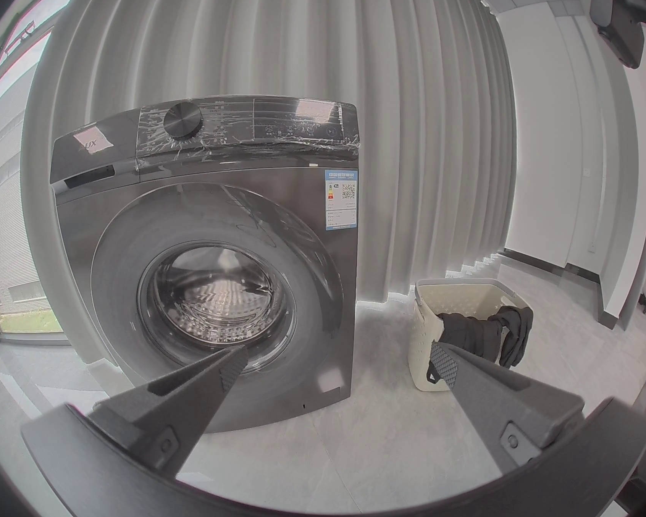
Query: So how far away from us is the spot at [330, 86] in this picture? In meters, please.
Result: 0.66 m.
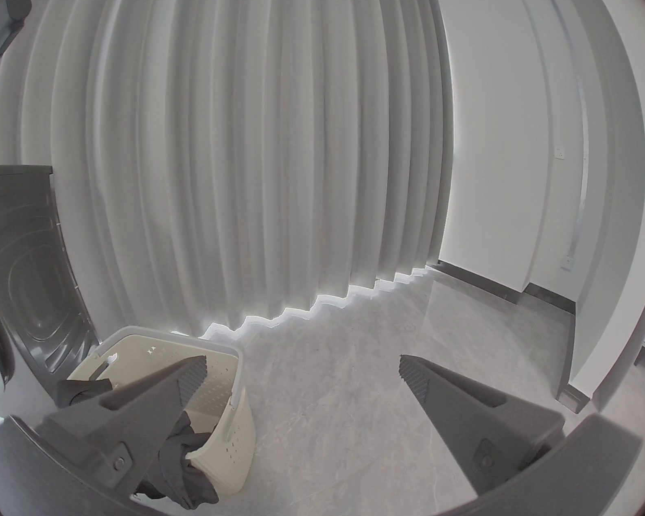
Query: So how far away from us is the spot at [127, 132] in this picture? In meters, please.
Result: 0.50 m.
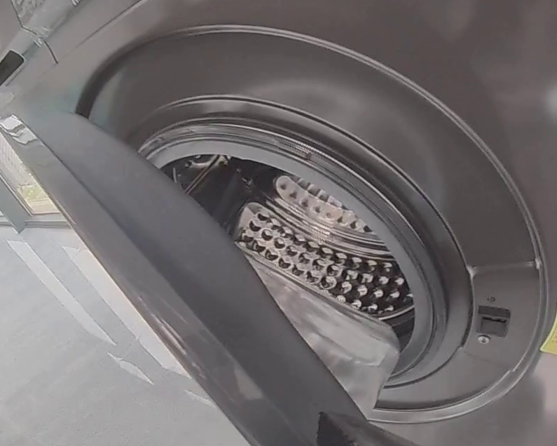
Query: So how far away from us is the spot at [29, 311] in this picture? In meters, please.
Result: 1.30 m.
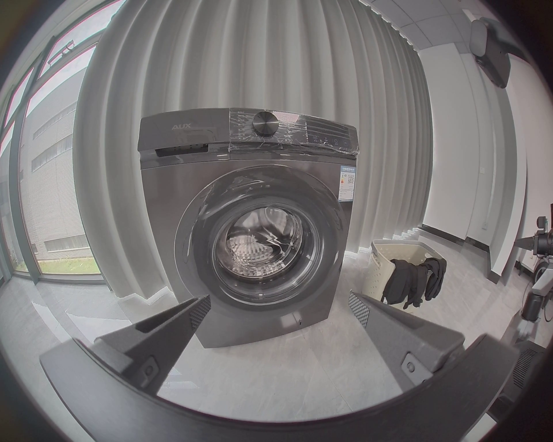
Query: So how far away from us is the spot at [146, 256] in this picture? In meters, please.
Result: 0.67 m.
